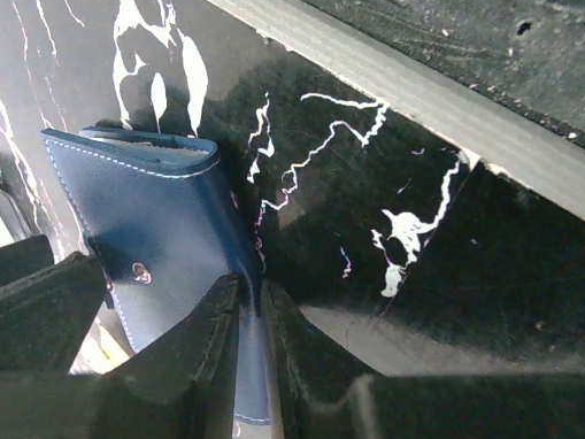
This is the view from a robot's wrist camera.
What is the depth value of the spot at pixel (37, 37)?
Around 17.0 centimeters.
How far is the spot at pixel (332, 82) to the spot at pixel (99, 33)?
Close to 8.3 centimeters.
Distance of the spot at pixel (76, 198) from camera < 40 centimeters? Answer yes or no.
yes
